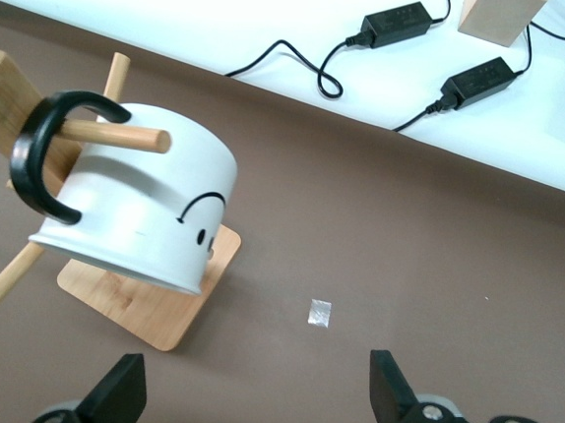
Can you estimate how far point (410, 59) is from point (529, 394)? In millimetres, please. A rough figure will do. 504
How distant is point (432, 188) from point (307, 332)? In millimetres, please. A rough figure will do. 264
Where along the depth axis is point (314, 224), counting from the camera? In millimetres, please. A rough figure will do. 496
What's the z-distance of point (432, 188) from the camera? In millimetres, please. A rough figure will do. 531
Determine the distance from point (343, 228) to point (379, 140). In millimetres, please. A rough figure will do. 150
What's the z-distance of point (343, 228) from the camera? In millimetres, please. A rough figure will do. 498
